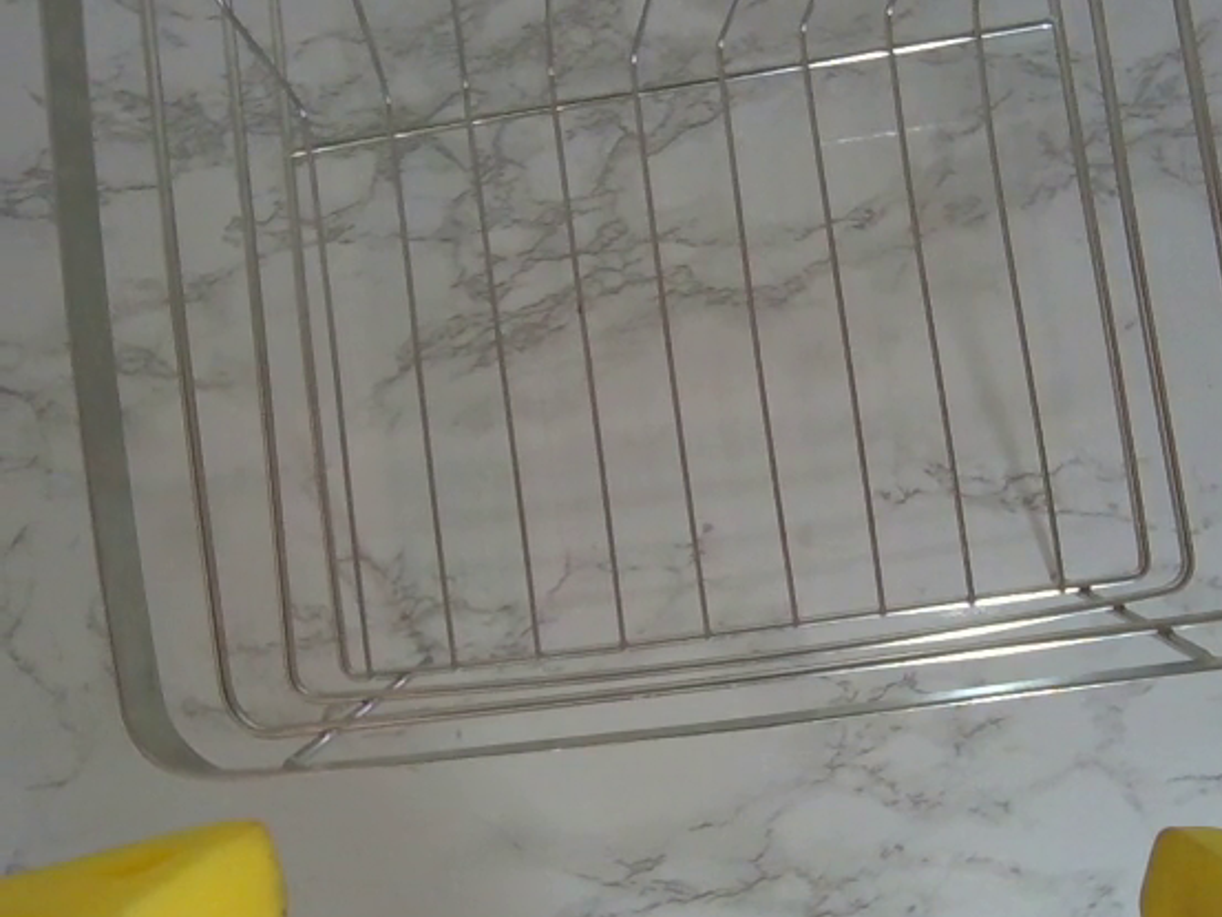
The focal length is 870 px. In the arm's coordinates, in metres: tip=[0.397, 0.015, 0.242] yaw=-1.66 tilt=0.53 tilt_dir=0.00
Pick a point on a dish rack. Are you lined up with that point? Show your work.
Dish rack: at (577, 370)
Spot straight below the gripper: (749, 689)
Offset right in the picture ~ -0.064 m
Offset up in the picture ~ 0.120 m
Picture right, in the arm's axes = (cos(yaw), sin(yaw)) = (cos(-1.66), sin(-1.66)) = (-0.089, -0.996)
Picture up, in the arm's axes = (-sin(yaw), cos(yaw)) = (0.996, -0.089)
Move = offset right * picture right + offset up * picture up = -0.064 * (-0.089, -0.996) + 0.120 * (0.996, -0.089) = (0.125, 0.053) m
Goal = tip + move = (0.397, 0.015) + (0.125, 0.053) = (0.522, 0.068) m
Distance to move = sqrt(0.125**2 + 0.053**2) = 0.136 m
Lined up (within 0.02 m)? 0.136 >= 0.02, so no
